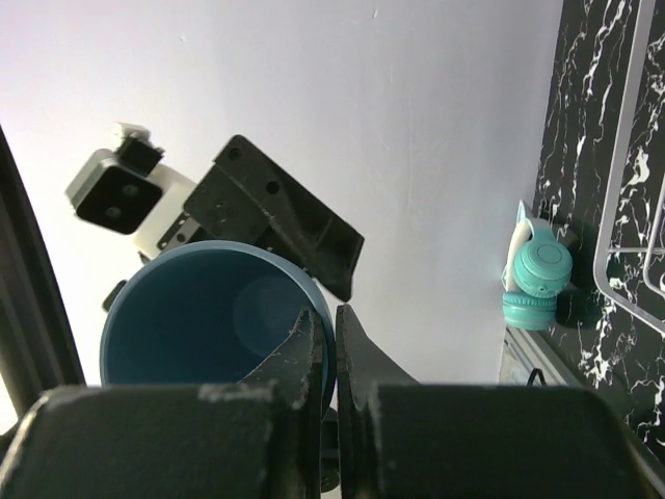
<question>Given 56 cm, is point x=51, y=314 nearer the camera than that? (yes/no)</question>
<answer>no</answer>
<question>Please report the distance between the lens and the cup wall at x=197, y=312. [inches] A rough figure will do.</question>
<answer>7 in</answer>
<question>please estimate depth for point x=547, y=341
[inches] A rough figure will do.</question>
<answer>27 in</answer>
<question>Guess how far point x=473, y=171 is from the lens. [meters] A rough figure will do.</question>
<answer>0.71 m</answer>
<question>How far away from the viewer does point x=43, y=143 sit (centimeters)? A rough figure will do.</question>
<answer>70 cm</answer>
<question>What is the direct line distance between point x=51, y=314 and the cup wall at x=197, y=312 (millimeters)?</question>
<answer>851 mm</answer>
